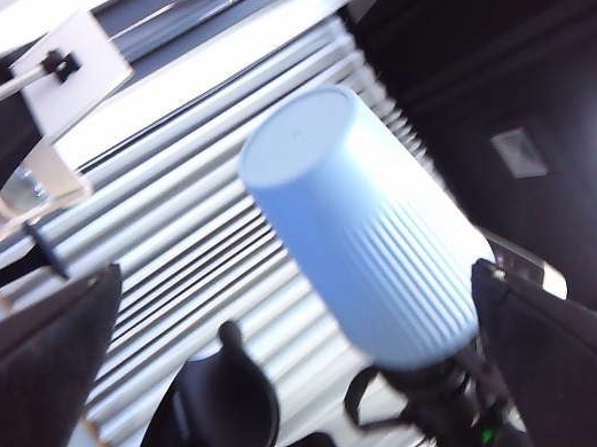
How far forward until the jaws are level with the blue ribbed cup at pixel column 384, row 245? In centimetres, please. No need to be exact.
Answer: About 9 centimetres.
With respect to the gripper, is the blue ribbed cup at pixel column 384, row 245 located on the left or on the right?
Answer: Right.
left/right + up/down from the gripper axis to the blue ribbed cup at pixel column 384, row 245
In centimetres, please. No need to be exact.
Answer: Right: 4 centimetres / down: 4 centimetres.
